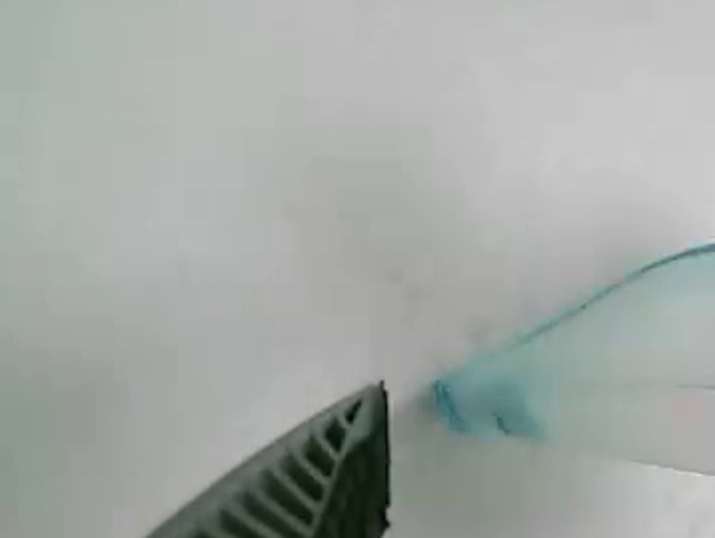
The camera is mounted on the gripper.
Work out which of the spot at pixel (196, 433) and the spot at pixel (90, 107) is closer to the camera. the spot at pixel (196, 433)
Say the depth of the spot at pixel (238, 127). 45.2 cm
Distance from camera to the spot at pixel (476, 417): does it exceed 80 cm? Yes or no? no
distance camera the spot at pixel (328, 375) 37.2 cm
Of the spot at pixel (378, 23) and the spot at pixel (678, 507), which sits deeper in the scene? the spot at pixel (378, 23)
